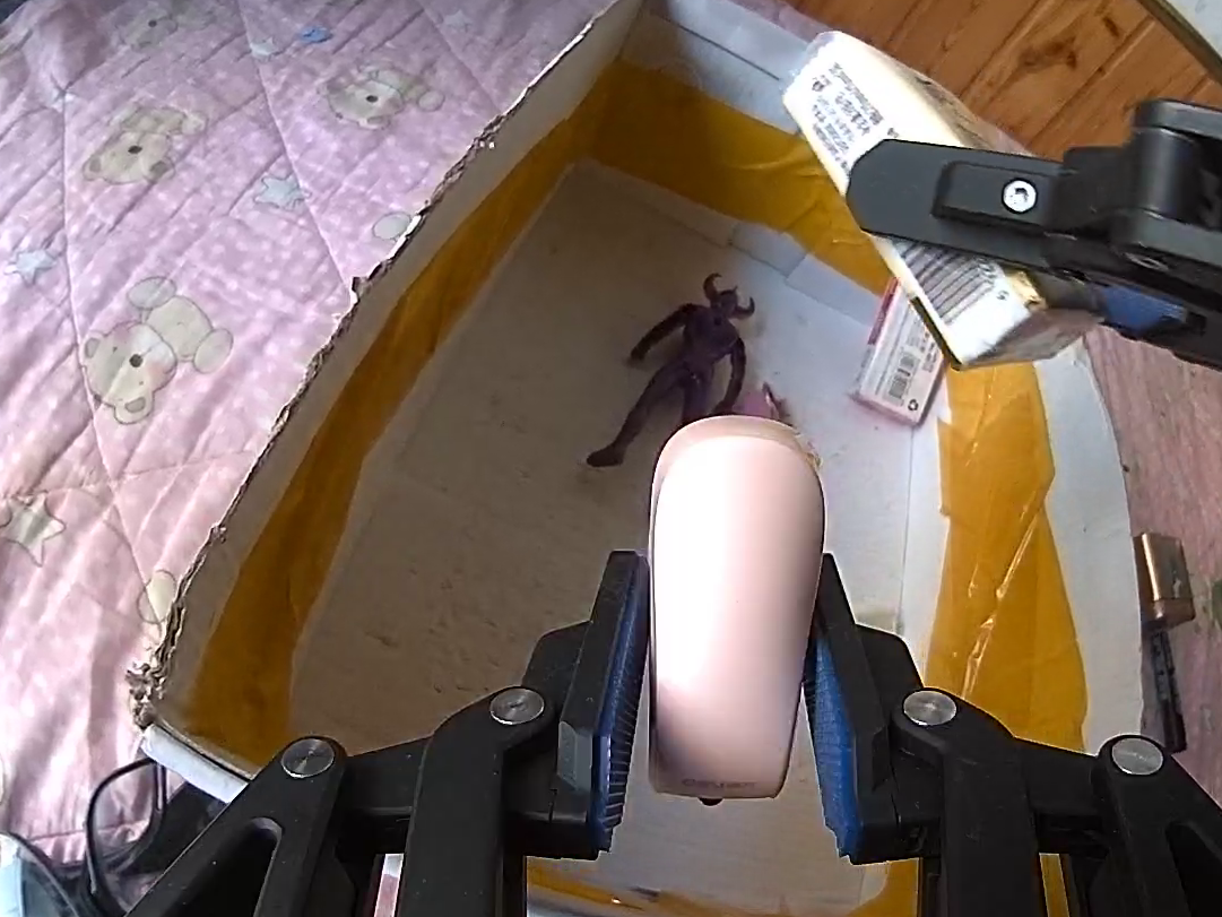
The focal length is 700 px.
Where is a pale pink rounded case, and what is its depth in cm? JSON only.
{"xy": [734, 499], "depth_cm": 9.1}
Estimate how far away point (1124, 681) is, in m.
0.17
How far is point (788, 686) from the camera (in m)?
0.09
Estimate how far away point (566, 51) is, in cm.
18.9
